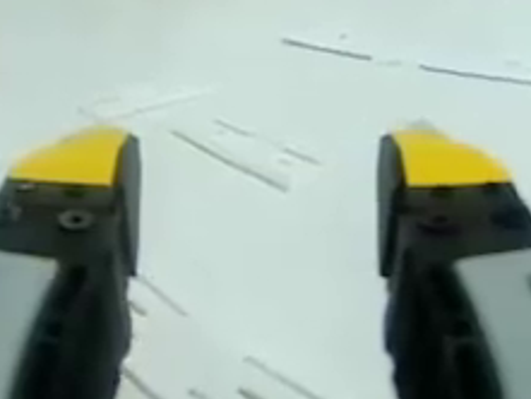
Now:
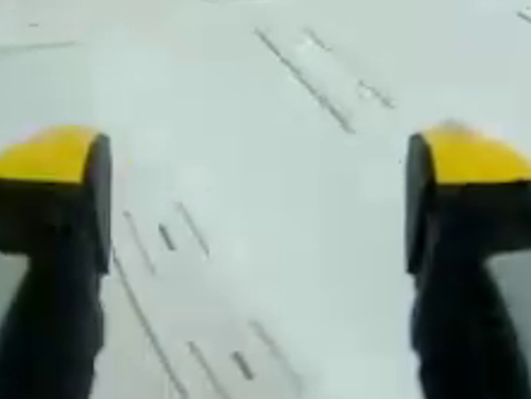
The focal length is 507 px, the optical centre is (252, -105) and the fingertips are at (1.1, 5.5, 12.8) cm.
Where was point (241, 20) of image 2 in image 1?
[155, 125]
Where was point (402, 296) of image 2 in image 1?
[375, 301]
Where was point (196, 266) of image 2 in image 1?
[176, 325]
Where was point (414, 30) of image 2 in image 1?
[324, 102]
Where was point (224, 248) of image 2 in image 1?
[198, 307]
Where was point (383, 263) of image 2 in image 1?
[349, 288]
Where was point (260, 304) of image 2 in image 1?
[249, 345]
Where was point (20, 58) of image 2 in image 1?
out of view
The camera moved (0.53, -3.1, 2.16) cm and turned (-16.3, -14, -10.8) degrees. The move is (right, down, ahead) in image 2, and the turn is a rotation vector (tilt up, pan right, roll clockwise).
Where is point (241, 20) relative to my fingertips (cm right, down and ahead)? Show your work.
Same point in image 1: (155, 125)
Lens distortion: too large to triangulate
Estimated depth ~ 33.8 cm
Right of the camera ~ -0.7 cm
Down from the camera ~ 8.5 cm
Offset = (right, down, depth) - fingertips = (-0.7, 8.5, 33.8) - (1.1, 5.5, 12.8) = (-1.8, 3.0, 21.0) cm
Between the fingers? no
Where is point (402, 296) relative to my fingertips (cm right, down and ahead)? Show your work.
Same point in image 1: (375, 301)
Lens distortion: large, but it has little effect on this depth
With the camera's turn undone = (375, 301) rotated by (16.3, 14, 10.8) degrees = (422, 146)
Parallax in y = 146 - 296 = -150 px
Pixels from centre = 146 - (-105) = 251 px
Depth = (focal length * move down - pixels from centre * move ahead) / parallax = (507 * (-3.1) - 251 * 2.16) / (-150) = (-1571.7 - 542.16) / (-150) = -2113.86 / (-150) = 14.1 cm
Right of the camera ~ 5.7 cm
Down from the camera ~ 15.2 cm
Offset = (right, down, depth) - fingertips = (5.7, 15.2, 14.1) - (1.1, 5.5, 12.8) = (4.6, 9.7, 1.3) cm
Between the fingers? no
